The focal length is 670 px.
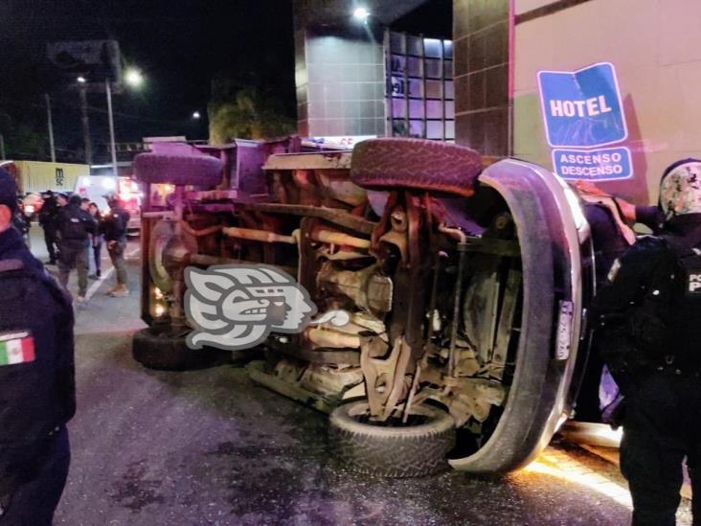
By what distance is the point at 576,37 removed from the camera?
7.08 meters

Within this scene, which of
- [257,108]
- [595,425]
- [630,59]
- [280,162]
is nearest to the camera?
[595,425]

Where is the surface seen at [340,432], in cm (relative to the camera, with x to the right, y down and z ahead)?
(-6, 95, 374)

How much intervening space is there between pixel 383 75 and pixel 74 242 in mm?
8307

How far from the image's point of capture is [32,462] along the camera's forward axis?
87.2 inches

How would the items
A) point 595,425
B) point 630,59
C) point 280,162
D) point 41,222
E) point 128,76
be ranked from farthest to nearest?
point 128,76 > point 41,222 > point 630,59 > point 280,162 > point 595,425

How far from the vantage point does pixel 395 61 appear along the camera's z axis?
50.6 ft

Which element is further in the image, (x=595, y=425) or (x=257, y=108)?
(x=257, y=108)

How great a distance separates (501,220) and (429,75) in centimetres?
1324

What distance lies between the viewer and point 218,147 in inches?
243

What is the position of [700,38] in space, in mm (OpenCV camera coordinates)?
(3040, -1947, 5789)

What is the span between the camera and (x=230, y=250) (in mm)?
6152

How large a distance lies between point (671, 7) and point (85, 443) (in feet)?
19.8

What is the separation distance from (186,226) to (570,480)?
3871mm

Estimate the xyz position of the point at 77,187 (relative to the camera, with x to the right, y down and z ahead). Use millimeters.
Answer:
(-11545, -3194, 28141)

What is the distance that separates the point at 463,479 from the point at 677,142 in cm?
411

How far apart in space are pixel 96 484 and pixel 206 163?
2.90 metres

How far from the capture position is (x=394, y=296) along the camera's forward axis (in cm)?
377

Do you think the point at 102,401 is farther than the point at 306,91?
No

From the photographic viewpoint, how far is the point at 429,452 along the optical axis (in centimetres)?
355

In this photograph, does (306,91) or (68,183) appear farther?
(68,183)

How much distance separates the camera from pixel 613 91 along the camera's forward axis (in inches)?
260

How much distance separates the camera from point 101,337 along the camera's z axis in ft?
24.7
